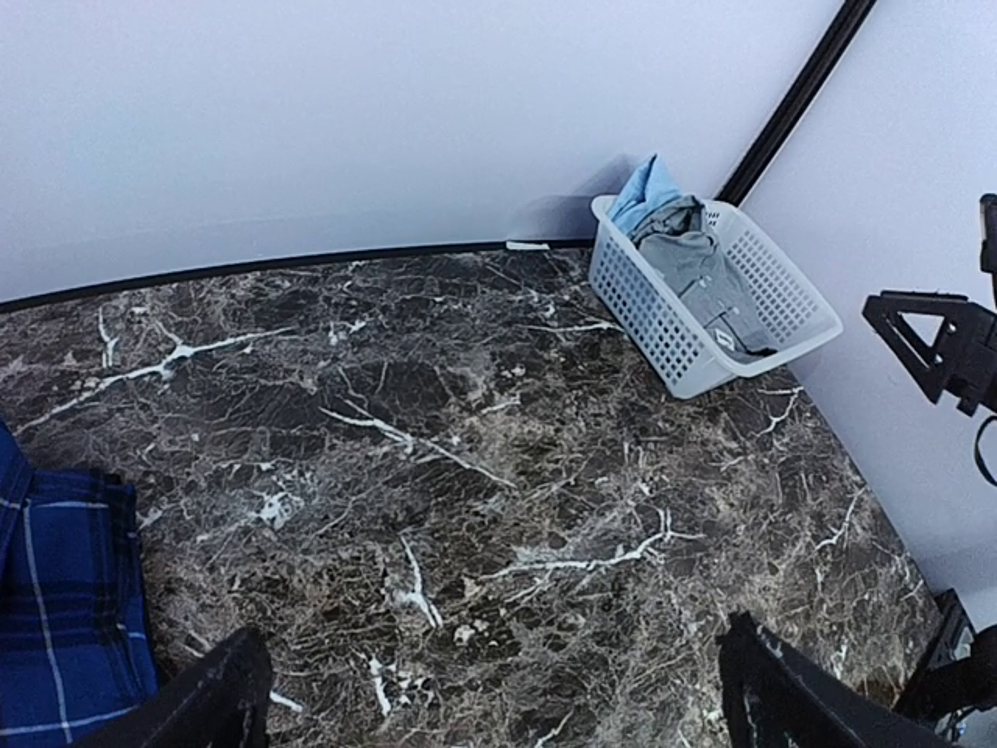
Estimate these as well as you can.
Report the distance the navy plaid shirt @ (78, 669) lies ahead of the fingertips along the gripper's heading. Round it.
Answer:
Roughly 5 centimetres
The navy plaid shirt: left or right of the hand?
Answer:
Left
